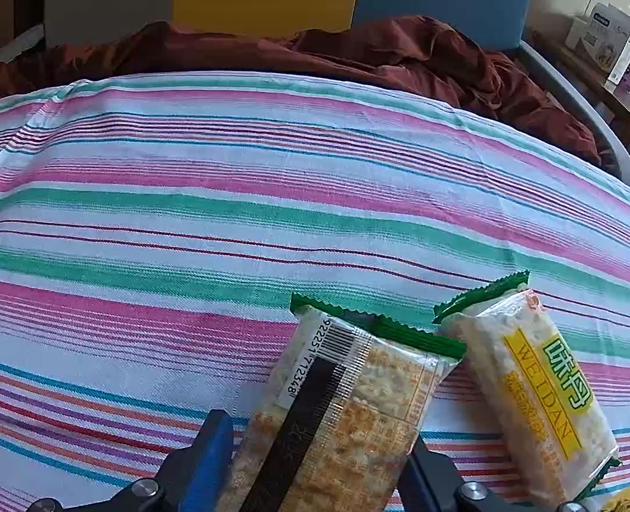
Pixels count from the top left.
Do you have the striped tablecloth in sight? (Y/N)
Y

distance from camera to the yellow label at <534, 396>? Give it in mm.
Its depth is about 114 mm.

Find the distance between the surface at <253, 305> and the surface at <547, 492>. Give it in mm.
Just about 142 mm.

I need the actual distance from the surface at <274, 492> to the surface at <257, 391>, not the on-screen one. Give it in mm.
It's about 43 mm.

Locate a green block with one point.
I don't see a green block.

